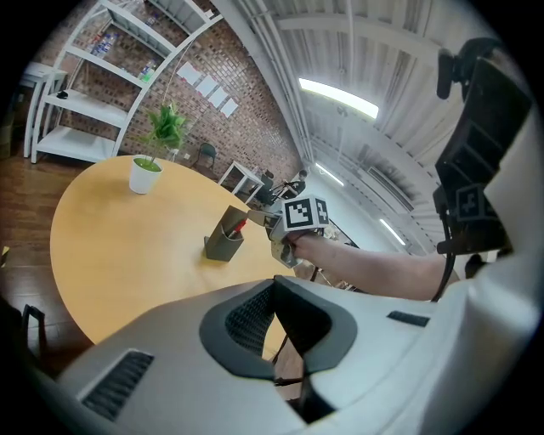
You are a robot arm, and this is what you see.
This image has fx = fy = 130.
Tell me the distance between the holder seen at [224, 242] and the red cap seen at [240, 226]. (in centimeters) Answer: 7.9 cm
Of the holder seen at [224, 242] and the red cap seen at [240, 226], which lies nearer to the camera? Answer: the holder
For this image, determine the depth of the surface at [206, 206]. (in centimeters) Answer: 55.2 cm
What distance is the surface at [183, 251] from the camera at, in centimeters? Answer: 29.7 cm
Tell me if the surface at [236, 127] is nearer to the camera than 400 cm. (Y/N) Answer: Y
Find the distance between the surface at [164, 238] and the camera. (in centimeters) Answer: 27.9 cm
